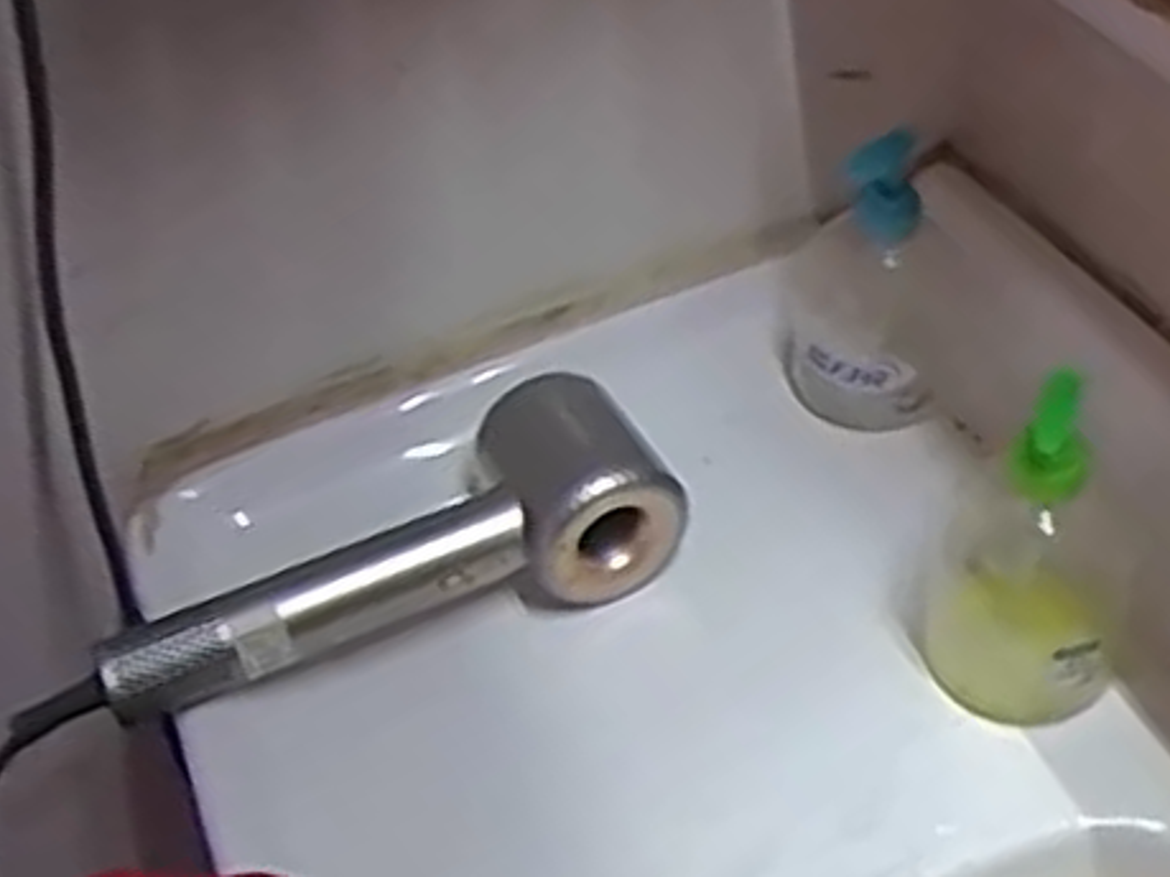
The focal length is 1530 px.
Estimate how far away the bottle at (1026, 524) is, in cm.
63.2
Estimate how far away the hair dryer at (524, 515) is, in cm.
70.7
